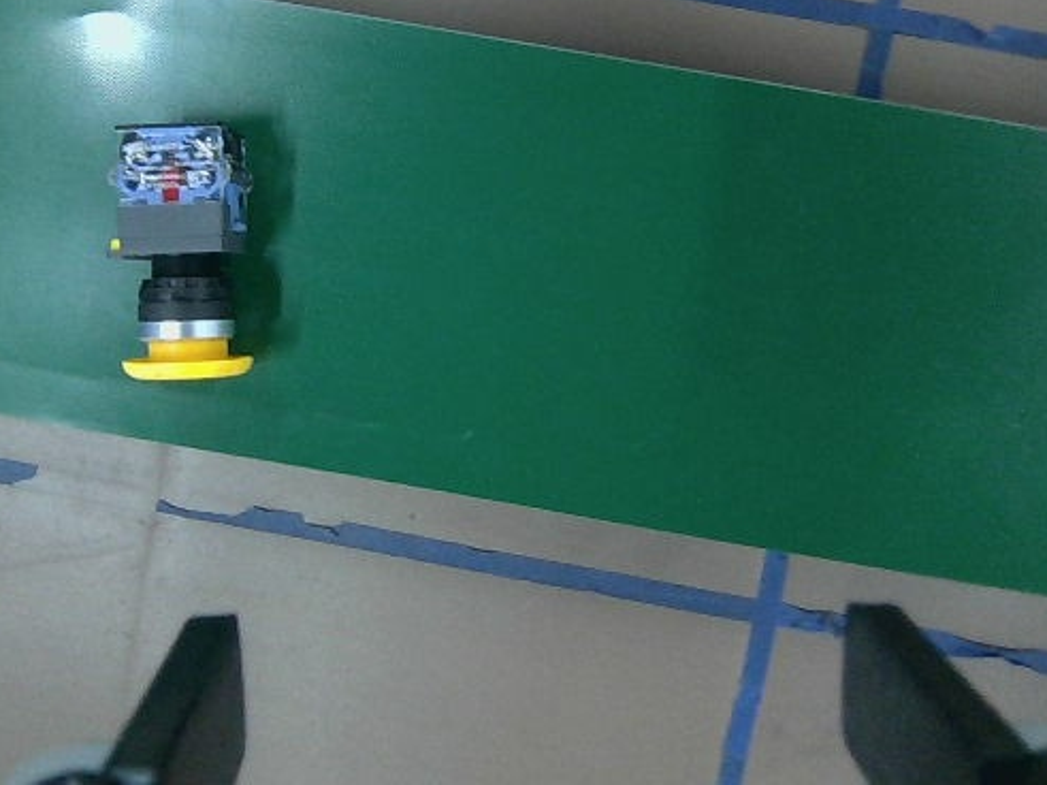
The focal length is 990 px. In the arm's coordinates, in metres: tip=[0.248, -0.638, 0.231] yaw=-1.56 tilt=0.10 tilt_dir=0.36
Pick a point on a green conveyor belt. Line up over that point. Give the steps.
Green conveyor belt: pixel (570, 282)
Spot straight below the gripper: (522, 447)
Offset right in the picture ≈ 0.017 m
Offset up in the picture ≈ 0.054 m
Picture right, in the arm's axes = (cos(yaw), sin(yaw)) = (cos(-1.56), sin(-1.56)) = (0.011, -1.000)
Picture up, in the arm's axes = (-sin(yaw), cos(yaw)) = (1.000, 0.011)
Move = offset right · picture right + offset up · picture up = 0.017 · (0.011, -1.000) + 0.054 · (1.000, 0.011) = (0.054, -0.016) m
New position = tip + move = (0.248, -0.638) + (0.054, -0.016) = (0.302, -0.654) m
Distance to move = √(0.054² + (-0.016)²) = 0.056 m
Lined up before moving (within 0.02 m)? 0.056 ≥ 0.02, so no
